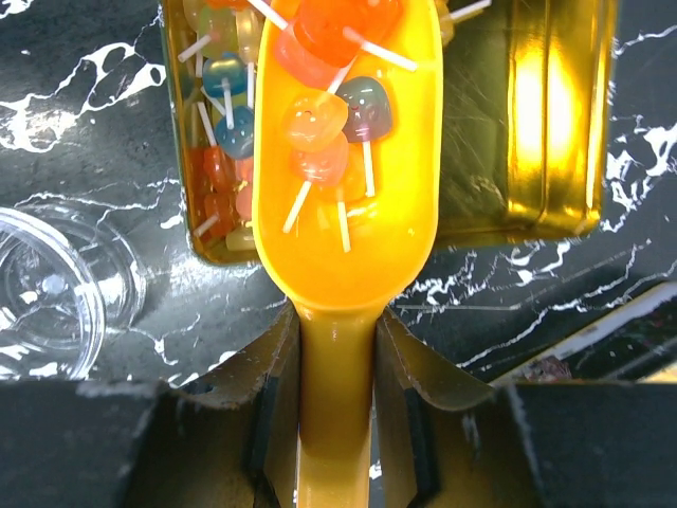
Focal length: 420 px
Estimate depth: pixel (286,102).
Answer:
132 mm
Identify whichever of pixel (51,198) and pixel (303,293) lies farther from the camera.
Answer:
pixel (51,198)
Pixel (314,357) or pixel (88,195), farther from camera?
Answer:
pixel (88,195)
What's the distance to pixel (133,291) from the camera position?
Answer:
218 mm
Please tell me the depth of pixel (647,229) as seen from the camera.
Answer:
254 mm
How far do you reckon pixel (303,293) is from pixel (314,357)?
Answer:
19 mm
